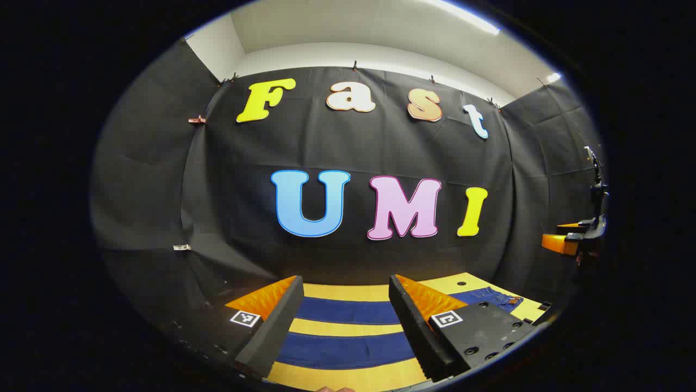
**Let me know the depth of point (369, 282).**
Approximately 83.5 centimeters.

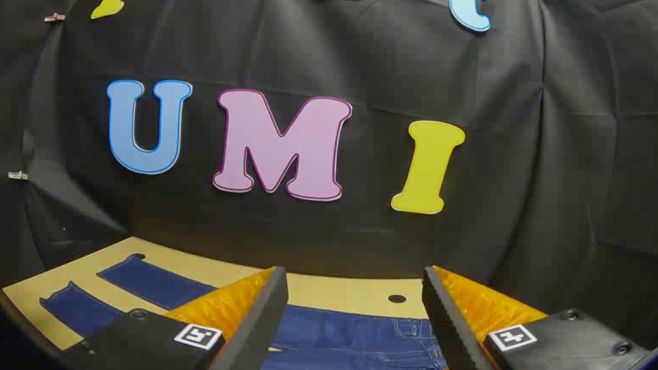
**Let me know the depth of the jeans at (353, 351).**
Approximately 46.3 centimeters.

